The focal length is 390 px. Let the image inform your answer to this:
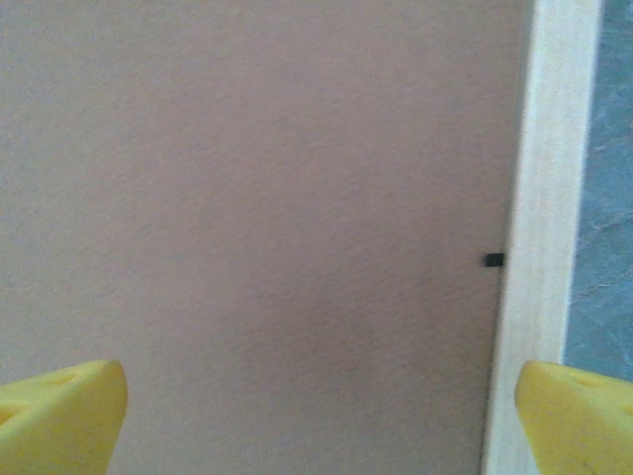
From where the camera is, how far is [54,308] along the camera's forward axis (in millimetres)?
173

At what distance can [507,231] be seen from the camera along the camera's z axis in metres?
0.138

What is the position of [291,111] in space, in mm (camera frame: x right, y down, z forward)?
(-12, -49, 154)

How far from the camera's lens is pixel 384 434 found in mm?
147

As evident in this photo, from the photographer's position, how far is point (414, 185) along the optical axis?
146 millimetres

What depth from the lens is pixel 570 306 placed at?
0.137 metres

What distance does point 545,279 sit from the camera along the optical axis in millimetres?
133

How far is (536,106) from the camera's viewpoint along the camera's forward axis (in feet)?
0.440

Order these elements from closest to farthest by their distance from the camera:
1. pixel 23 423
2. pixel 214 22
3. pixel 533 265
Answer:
pixel 23 423 → pixel 533 265 → pixel 214 22

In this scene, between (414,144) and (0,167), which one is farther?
(0,167)

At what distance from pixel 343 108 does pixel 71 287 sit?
0.467ft

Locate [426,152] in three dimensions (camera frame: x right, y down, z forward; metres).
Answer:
(0.040, -0.031, 0.145)

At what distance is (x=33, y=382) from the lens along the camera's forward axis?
7.8 centimetres

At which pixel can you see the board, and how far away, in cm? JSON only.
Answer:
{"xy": [278, 219], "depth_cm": 15.6}

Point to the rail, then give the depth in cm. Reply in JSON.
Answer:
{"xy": [544, 248], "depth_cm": 13.3}

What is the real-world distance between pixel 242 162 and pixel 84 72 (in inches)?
3.34

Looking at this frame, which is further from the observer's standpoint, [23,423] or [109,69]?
[109,69]

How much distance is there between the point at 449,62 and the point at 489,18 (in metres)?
0.021

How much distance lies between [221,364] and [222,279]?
35 millimetres
